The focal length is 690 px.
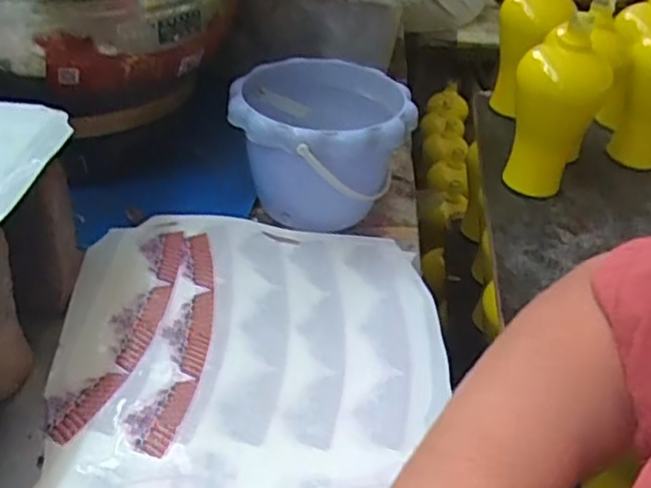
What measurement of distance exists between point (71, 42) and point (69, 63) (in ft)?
0.058

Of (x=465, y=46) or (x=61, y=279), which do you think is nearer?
(x=61, y=279)

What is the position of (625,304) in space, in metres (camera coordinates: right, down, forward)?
(0.147, 0.030, 0.338)

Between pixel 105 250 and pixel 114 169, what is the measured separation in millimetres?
103

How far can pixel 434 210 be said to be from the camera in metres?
1.295

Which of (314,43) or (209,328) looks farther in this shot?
(314,43)

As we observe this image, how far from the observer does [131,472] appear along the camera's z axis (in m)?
0.405

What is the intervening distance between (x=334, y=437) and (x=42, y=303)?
8.75 inches

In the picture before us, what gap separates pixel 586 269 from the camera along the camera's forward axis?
38.3cm

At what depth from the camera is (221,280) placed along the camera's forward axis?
1.766 feet

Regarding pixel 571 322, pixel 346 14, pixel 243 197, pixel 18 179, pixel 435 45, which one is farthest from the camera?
pixel 435 45

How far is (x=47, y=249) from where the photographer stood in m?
0.462

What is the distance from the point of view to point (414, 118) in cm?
59.5

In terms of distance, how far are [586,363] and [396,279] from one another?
24.6 centimetres

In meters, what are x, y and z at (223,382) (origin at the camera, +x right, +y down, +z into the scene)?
(-0.070, 0.095, 0.469)

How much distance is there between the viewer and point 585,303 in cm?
36.5

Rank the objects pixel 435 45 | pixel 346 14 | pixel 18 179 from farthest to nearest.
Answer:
1. pixel 435 45
2. pixel 346 14
3. pixel 18 179

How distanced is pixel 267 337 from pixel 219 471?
11.7 cm

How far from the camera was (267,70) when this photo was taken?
637 mm

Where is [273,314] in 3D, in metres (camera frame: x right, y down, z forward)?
(-0.040, 0.054, 0.527)

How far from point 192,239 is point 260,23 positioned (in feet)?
1.108

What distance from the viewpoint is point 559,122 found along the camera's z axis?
0.824 m

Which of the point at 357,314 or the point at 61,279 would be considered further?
the point at 357,314
